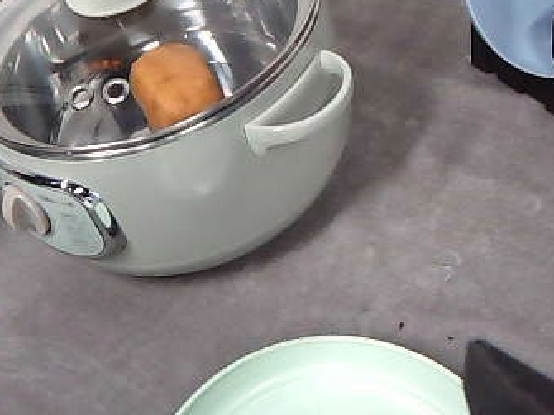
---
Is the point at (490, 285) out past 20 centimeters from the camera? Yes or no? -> Yes
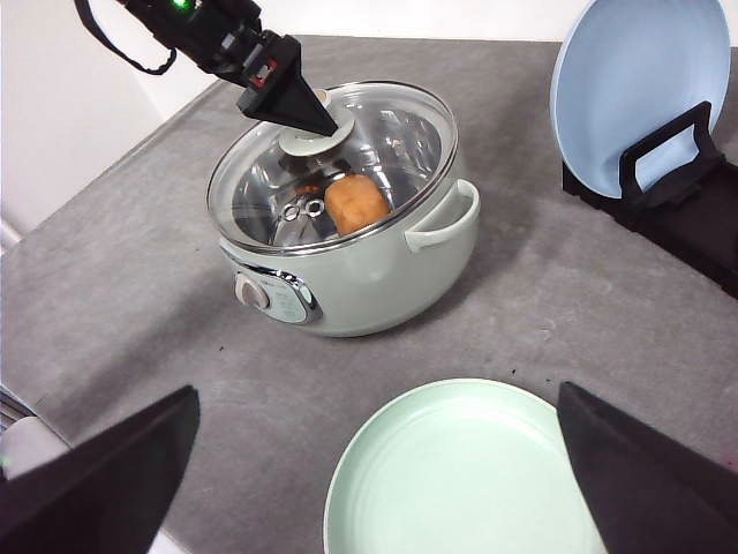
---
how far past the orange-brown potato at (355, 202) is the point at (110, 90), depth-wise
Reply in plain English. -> Depth difference is 97.1 centimeters.
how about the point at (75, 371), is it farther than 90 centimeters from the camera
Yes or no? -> No
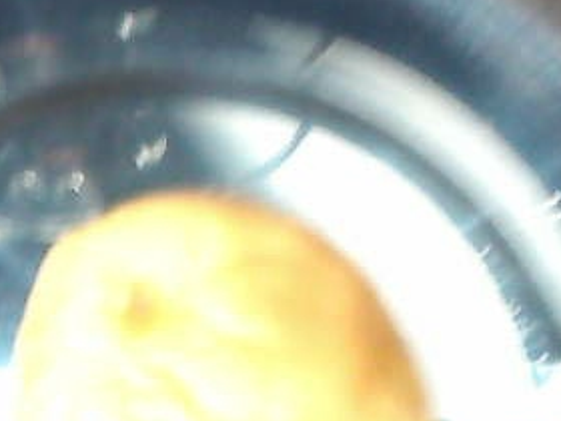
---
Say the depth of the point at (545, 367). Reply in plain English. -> About 14.1 centimeters from the camera.
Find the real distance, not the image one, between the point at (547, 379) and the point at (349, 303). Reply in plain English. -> roughly 5.5 centimeters
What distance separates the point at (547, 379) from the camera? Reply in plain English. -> About 14.1 centimeters.
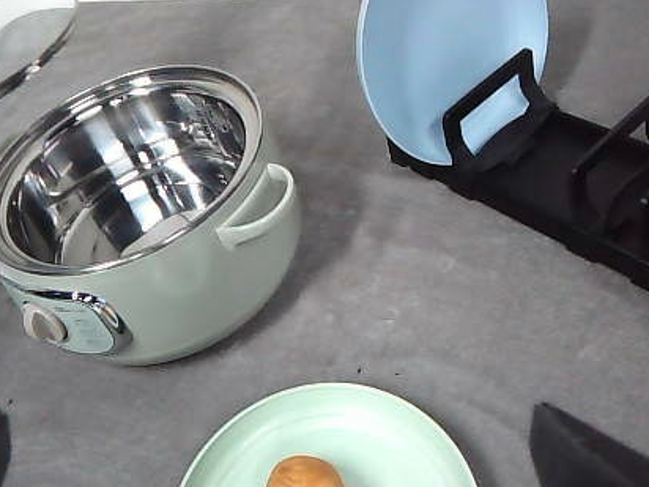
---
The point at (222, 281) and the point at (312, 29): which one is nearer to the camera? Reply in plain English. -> It looks like the point at (222, 281) is nearer.
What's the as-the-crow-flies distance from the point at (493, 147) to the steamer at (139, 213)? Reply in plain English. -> The distance is about 32.1 centimeters.
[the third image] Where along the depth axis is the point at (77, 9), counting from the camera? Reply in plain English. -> Around 13.6 centimeters.
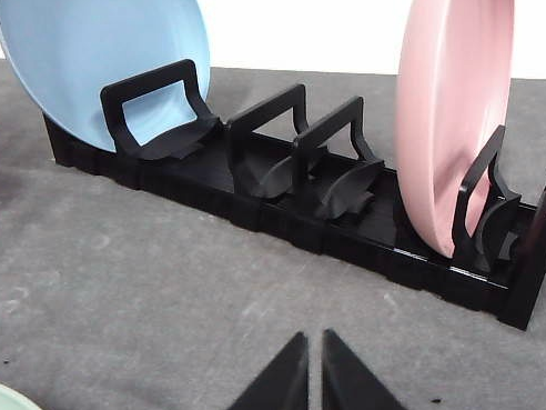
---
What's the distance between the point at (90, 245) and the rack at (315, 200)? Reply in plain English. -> Around 15.9 centimeters.
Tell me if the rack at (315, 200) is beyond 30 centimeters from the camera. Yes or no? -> Yes
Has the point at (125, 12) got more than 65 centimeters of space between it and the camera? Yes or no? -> No
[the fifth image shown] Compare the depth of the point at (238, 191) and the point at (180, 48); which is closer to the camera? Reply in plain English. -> The point at (238, 191) sits closer.
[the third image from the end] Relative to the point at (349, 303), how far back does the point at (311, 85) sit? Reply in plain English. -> 4.5 centimeters more distance.
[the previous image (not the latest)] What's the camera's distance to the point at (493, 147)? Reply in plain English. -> 63.5 centimeters from the camera.
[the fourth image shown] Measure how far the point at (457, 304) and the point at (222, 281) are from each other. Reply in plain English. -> They're about 18.3 centimeters apart.
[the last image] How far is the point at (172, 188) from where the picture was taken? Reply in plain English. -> Estimated at 40.6 centimeters.
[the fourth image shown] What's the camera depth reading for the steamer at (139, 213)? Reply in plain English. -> The depth is 64.4 centimeters.
